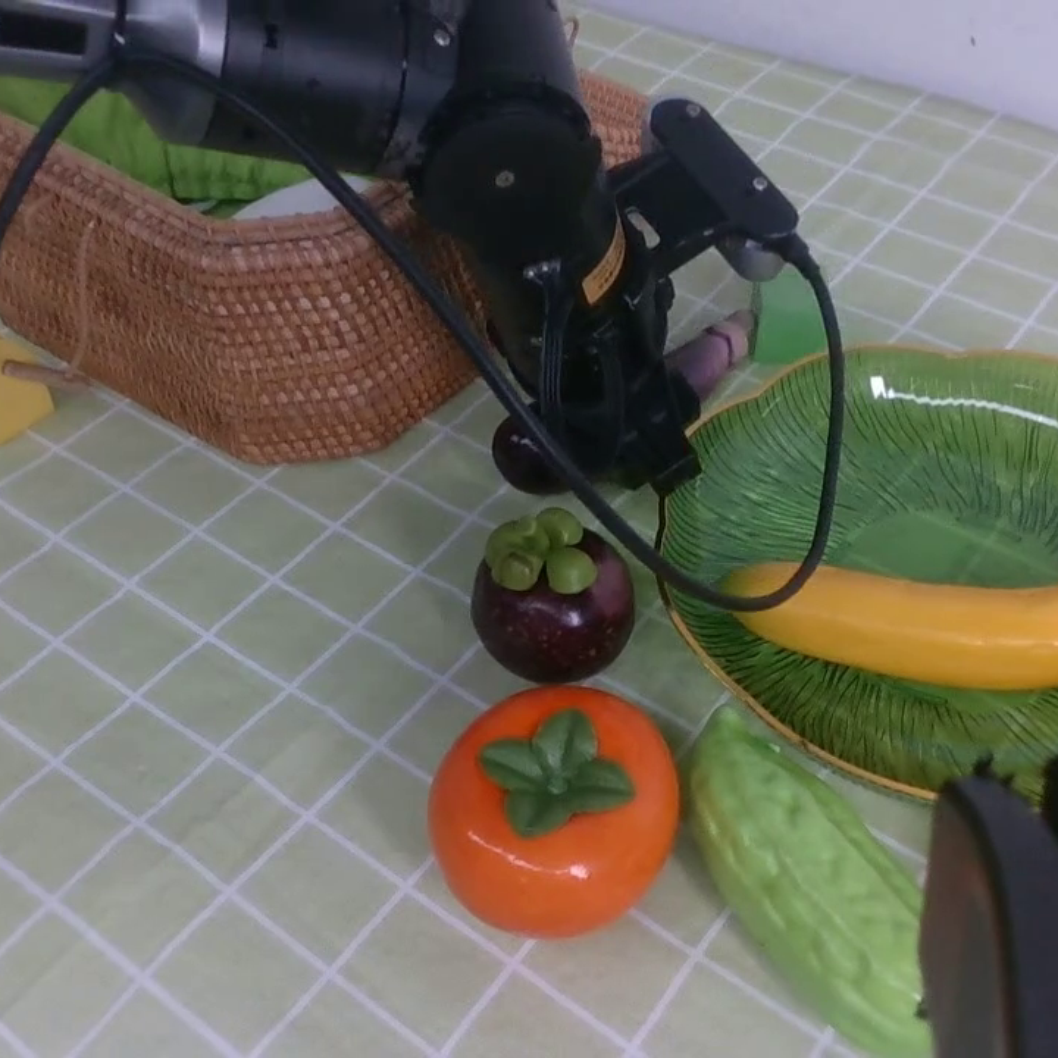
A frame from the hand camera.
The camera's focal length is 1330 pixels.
[request] Turn the picture a full 360 degrees. Is the banana now to the right or left of the orange persimmon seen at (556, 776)?
[reply] right
[request] Turning the picture 90 degrees anticlockwise into portrait, which half would hold the banana, the bottom or top?
[reply] top
[request] Suppose the green plate seen at (1007, 453) and a cup placed at the exact middle of the image trade positions. Which way does the green plate seen at (1007, 453) travel, left or right?
[reply] left
[request] Trimming one side off the image so that the green plate seen at (1007, 453) stays in, which side goes, the left or right?
[reply] left
[request] Trimming one side off the image so that the basket seen at (249, 325) stays in, which side goes, the left or right?
[reply] right
[request] If the hand sits mid-frame, which side of it, right or left, has more room to spare because of the basket seen at (249, 325)?
[reply] right
